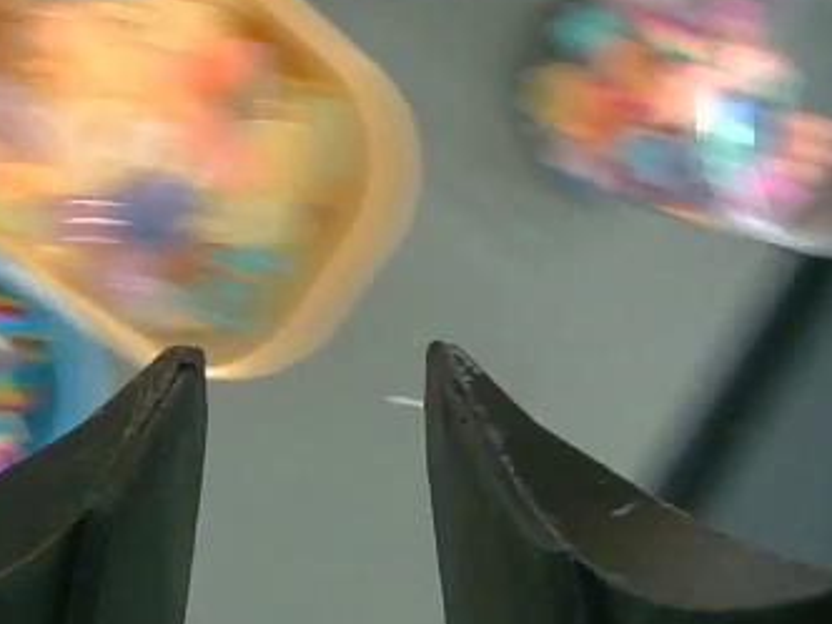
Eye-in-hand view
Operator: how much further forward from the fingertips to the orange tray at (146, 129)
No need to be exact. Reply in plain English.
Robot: 130 mm.
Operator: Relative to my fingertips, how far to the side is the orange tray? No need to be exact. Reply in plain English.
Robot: Best guess: 49 mm left.
